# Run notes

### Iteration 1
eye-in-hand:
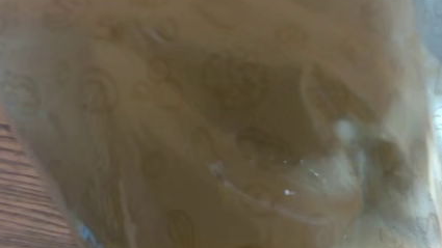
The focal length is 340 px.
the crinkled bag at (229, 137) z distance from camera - 7 cm.
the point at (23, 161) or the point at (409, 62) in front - The point at (409, 62).
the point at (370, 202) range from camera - 7 cm.

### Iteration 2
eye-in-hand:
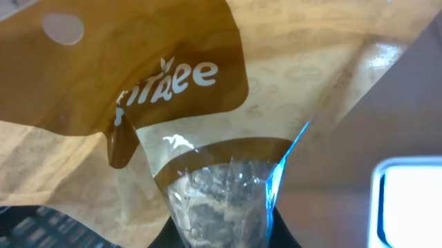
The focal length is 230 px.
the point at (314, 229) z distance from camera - 30 cm.
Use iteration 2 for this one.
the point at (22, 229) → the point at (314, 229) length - 44 cm.
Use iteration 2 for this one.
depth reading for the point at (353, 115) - 29 cm.
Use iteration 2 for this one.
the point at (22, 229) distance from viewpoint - 35 cm.
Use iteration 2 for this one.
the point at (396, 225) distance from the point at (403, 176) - 5 cm.
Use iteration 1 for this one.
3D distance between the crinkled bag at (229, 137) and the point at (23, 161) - 10 cm.
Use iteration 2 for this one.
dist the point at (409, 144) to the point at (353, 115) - 7 cm.
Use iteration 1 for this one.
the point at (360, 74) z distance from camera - 7 cm.
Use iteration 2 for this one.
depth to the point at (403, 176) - 22 cm.
